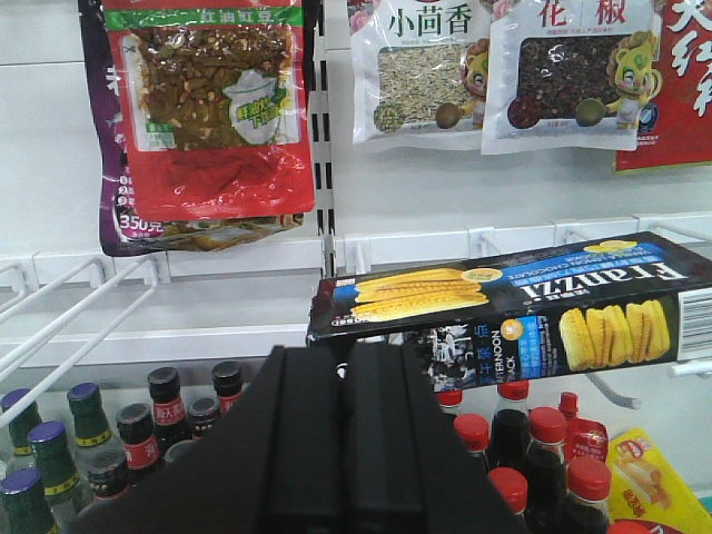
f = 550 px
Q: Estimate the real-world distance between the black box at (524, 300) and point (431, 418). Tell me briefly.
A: Close to 179 mm.
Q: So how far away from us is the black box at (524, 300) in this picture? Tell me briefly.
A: The black box at (524, 300) sits about 255 mm away.
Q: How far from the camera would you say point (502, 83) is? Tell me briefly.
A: Estimated at 449 mm.
